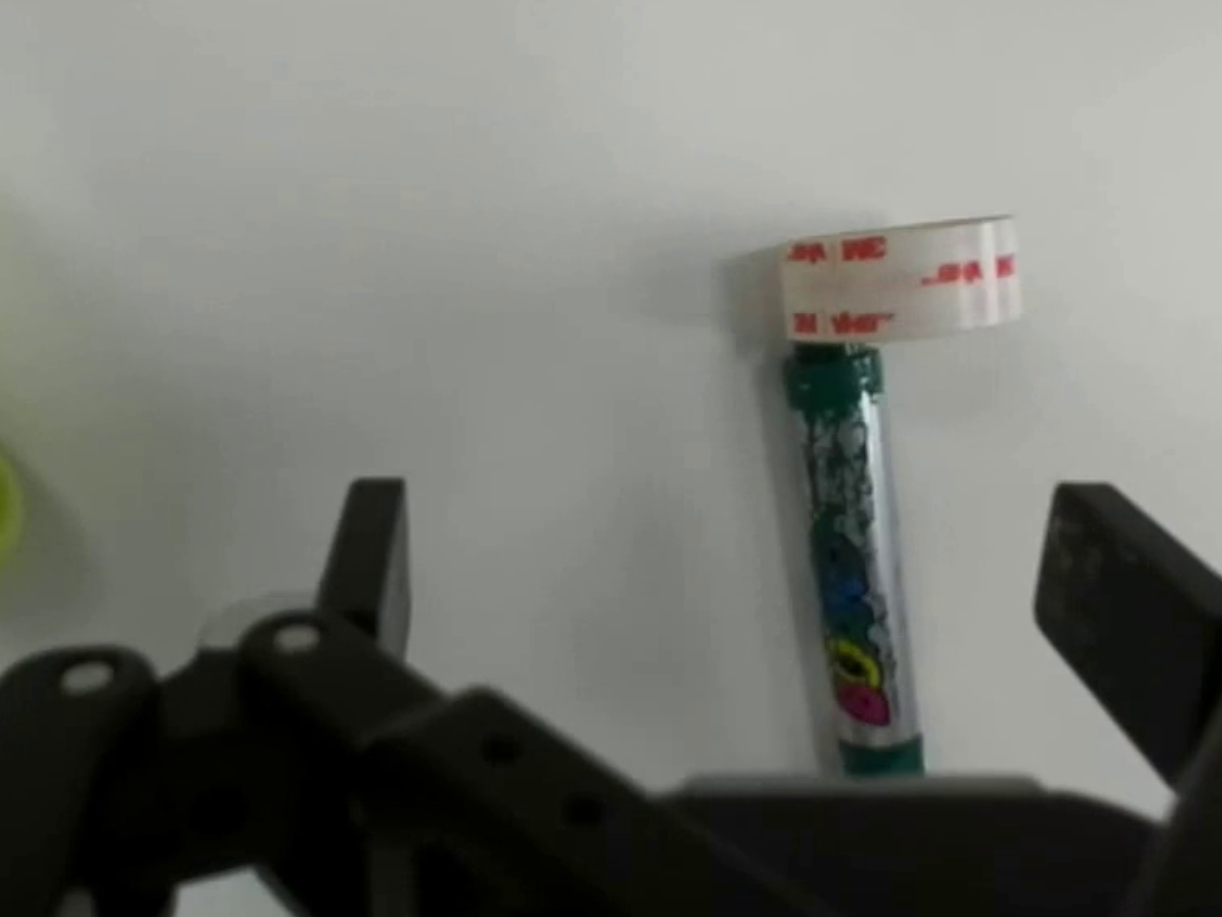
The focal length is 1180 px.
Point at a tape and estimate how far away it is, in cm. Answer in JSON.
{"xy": [901, 283], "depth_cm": 20.8}
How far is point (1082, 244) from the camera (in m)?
0.251
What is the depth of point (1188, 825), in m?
0.082
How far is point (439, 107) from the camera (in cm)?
23.2
